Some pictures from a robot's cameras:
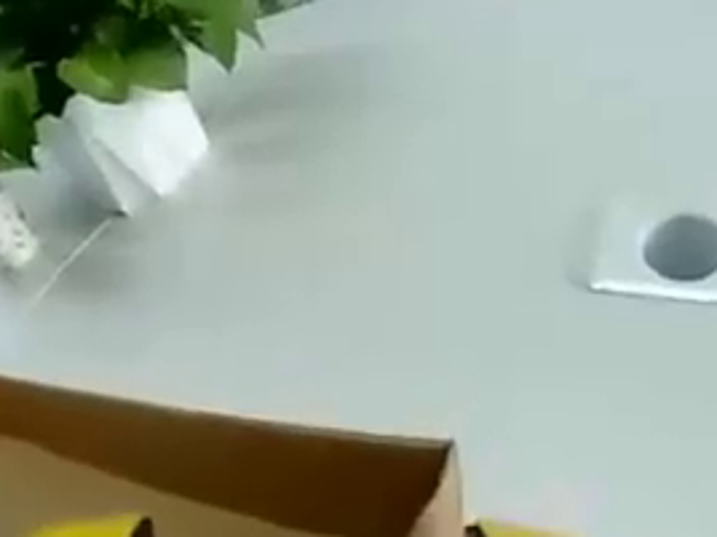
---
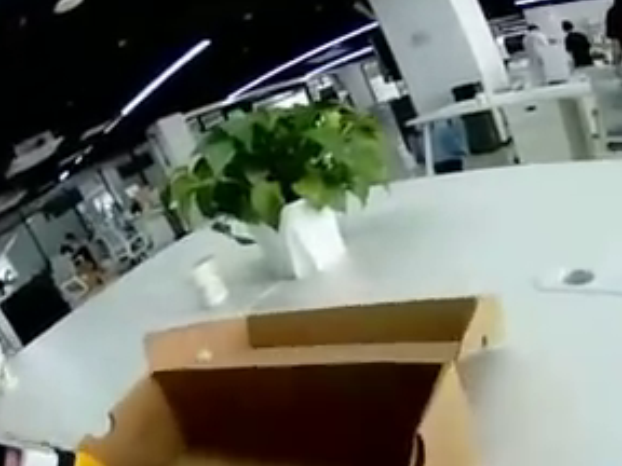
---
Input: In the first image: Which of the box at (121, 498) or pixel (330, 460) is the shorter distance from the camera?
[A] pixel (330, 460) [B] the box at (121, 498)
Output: A
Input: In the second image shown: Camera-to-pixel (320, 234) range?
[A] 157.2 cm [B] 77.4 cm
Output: B
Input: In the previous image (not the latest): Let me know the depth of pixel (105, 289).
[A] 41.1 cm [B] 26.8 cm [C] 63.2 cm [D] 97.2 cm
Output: A
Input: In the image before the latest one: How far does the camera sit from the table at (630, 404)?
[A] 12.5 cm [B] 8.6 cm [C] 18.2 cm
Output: C
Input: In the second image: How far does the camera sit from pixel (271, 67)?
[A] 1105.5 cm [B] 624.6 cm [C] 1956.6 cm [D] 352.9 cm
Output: B
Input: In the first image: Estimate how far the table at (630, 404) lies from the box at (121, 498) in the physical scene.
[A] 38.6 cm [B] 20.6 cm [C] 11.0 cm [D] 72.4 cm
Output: B
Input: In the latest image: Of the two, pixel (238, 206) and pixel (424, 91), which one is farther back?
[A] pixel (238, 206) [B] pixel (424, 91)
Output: B
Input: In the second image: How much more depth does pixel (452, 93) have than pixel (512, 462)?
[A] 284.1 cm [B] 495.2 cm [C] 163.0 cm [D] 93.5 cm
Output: B
